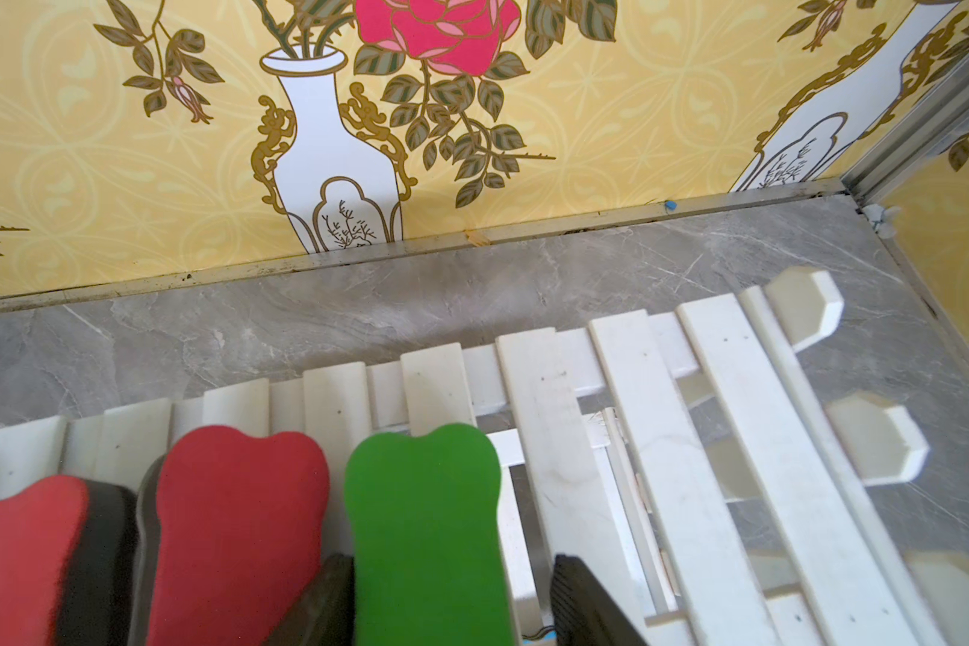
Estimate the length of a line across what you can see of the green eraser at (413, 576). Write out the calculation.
Actual size ≈ 3.3 cm
Opposite edges: (355, 580), (504, 572)
Size in pixels = √((504 − 355)² + (580 − 572)²) = 149 px
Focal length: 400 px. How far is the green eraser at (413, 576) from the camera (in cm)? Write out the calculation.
Depth = focal length × actual size / size in pixels = 400 × 3.3 / 149 = 8.9 cm
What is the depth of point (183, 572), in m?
0.089
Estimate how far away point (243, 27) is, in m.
0.296
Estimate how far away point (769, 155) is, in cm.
49.2
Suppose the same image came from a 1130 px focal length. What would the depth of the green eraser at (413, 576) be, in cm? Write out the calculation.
Depth = focal length × actual size / size in pixels = 1130 × 3.3 / 149 = 25.0 cm
